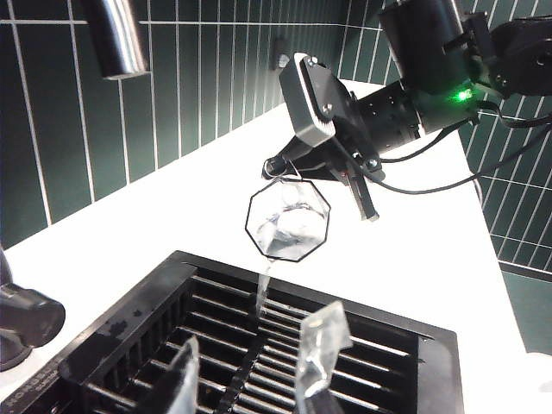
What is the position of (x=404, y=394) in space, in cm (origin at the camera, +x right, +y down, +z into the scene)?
(13.9, 21.4, 45.1)

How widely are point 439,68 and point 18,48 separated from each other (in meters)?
0.413

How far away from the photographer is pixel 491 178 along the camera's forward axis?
180.7 centimetres

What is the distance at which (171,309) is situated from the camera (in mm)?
497

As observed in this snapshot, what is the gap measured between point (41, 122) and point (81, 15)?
0.453 feet

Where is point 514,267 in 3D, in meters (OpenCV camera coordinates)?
(1.135, 0.294, 1.935)

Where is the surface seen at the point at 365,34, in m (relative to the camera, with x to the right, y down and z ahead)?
(0.347, -0.734, 1.668)

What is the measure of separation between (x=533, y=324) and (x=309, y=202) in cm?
173.5

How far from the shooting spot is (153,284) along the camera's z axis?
499 millimetres

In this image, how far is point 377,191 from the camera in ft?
2.841

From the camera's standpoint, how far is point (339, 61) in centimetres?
174.1

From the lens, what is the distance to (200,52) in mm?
737

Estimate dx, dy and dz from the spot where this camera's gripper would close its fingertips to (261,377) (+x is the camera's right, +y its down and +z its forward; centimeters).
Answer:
(-1.7, 16.7, 38.0)

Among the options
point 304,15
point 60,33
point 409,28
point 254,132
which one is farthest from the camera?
point 304,15

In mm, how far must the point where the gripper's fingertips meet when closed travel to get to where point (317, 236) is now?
261

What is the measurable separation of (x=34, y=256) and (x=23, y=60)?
0.224 meters

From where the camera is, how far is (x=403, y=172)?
98.4cm

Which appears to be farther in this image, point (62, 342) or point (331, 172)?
point (62, 342)

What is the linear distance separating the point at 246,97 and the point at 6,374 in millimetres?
770

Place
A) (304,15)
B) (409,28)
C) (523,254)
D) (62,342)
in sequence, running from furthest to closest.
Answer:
(523,254)
(304,15)
(62,342)
(409,28)

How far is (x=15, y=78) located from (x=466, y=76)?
0.439 m

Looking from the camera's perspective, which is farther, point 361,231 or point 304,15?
point 304,15

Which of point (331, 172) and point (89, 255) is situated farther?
point (89, 255)

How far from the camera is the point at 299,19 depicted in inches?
47.88

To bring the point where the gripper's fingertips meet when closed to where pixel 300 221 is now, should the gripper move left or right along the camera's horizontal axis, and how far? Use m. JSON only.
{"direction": "right", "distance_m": 0.025}

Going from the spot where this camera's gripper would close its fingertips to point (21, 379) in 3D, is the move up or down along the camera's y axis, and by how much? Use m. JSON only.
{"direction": "down", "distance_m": 0.122}

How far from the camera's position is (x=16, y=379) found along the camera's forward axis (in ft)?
1.193
